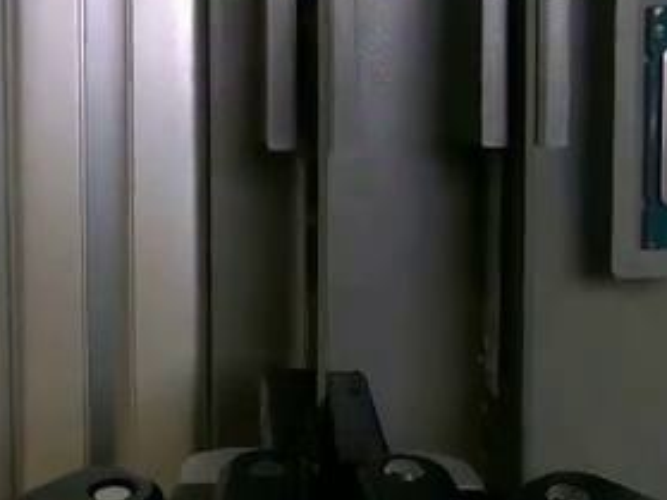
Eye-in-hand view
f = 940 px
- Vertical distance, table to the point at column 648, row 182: 0.018 meters.
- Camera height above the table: 0.187 meters.
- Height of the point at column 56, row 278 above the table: 0.000 meters.
